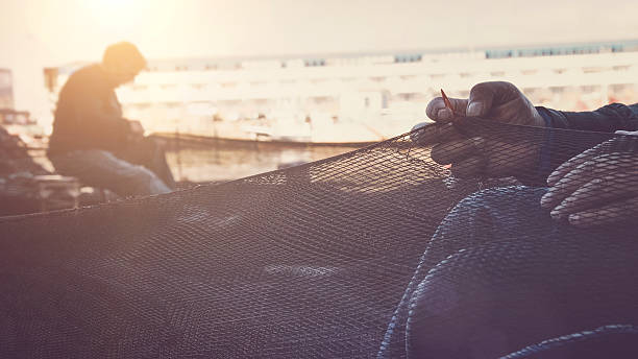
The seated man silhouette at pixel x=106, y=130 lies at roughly 433 cm from the camera.
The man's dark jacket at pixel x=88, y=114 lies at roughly 431 cm from the camera.
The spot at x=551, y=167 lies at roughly 207 cm from the camera.
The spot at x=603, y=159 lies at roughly 202 cm from the camera.
